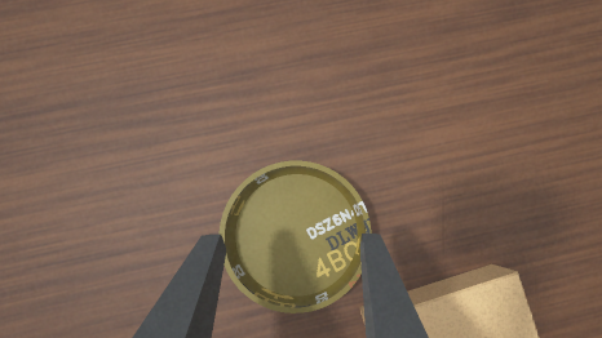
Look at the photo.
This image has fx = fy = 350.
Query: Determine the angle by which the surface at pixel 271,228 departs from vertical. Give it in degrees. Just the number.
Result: 90
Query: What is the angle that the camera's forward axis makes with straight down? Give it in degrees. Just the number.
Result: 8
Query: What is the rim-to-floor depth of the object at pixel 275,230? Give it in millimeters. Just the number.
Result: 9
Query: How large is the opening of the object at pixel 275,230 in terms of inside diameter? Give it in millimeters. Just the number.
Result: 56
